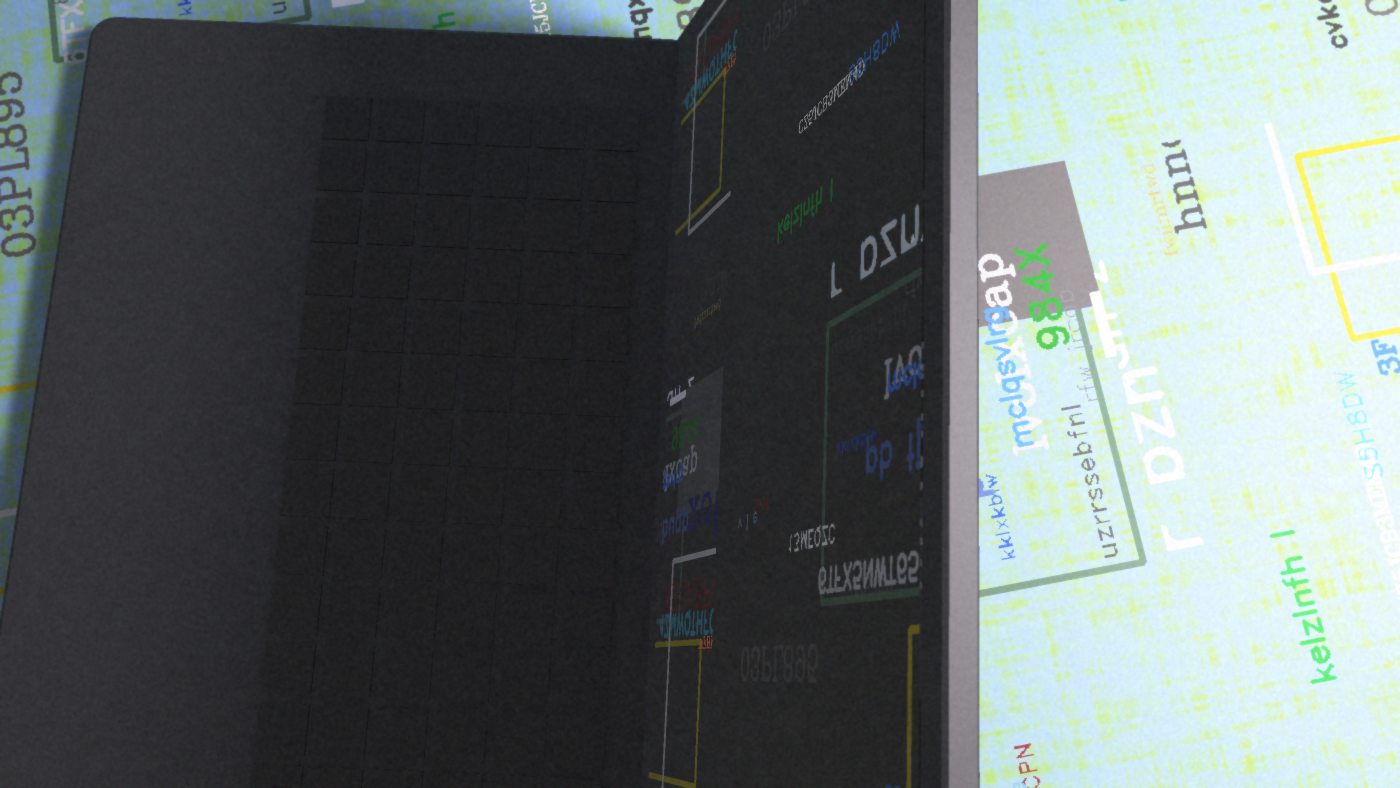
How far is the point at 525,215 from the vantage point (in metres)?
0.464

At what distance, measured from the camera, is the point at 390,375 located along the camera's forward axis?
0.450 metres

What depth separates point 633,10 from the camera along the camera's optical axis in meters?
0.494

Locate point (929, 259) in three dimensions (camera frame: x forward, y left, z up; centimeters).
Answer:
(27.3, -4.7, 2.7)

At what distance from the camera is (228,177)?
46.7 centimetres

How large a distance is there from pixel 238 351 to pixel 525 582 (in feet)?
0.415

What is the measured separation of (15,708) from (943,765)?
32.2cm

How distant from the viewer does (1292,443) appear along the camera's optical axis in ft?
1.506

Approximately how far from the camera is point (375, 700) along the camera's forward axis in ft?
1.405

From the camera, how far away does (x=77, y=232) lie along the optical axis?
462 millimetres

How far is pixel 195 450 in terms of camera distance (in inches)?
17.55

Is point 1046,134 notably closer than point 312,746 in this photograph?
No

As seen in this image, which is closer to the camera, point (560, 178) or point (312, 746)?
point (312, 746)

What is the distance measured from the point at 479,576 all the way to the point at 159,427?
12.0cm

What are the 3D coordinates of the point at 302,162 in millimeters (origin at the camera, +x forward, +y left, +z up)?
(468, 139, 81)

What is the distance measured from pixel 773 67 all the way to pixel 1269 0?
231mm
